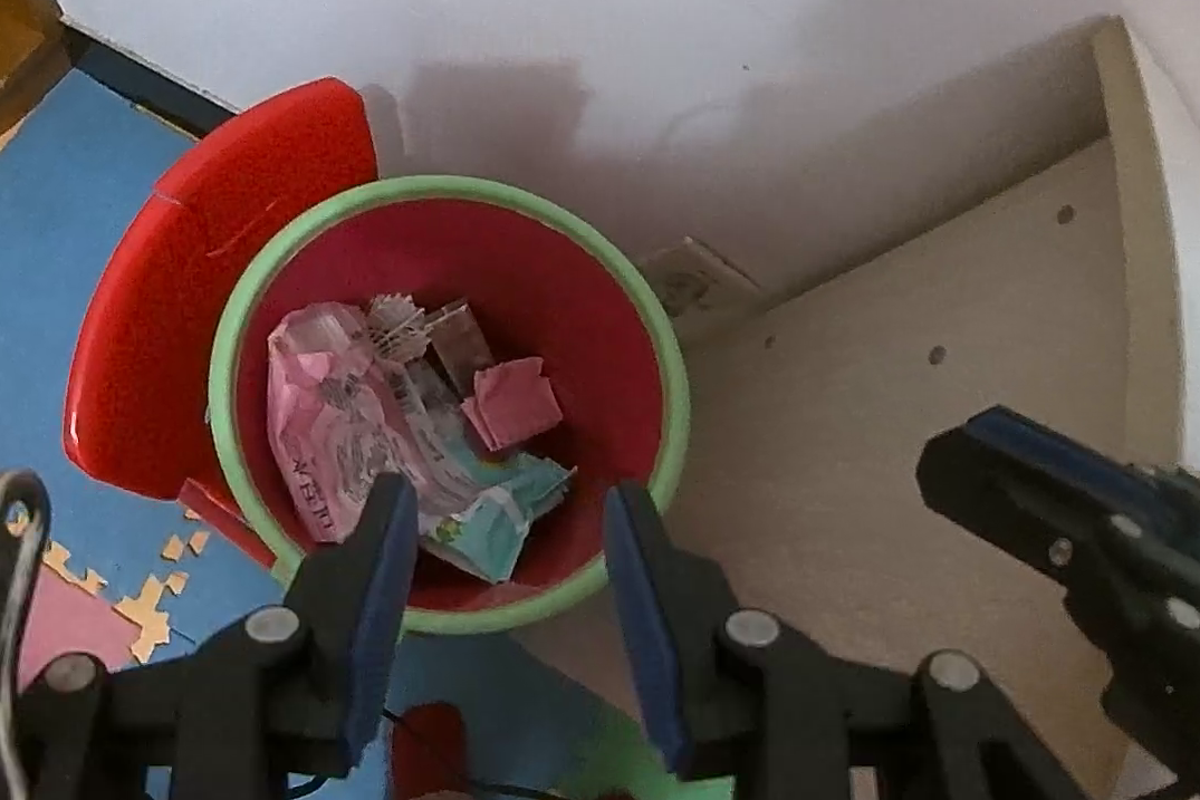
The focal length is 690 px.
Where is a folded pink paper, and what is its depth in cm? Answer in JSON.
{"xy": [515, 408], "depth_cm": 50.3}
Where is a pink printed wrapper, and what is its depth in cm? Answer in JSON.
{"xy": [334, 420], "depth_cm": 37.8}
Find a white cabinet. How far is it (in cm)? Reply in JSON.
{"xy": [925, 408], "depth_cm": 30.9}
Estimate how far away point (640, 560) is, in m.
0.092
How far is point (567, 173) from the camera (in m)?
0.555
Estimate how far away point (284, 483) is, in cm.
35.7
